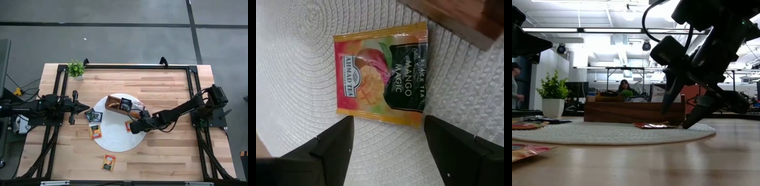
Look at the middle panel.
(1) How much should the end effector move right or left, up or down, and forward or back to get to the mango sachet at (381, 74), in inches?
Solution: The TCP reaches the mango sachet at (381, 74) after a tool-frame translation of 0.3 in to the left, 1.1 in up and 0.6 in forward.
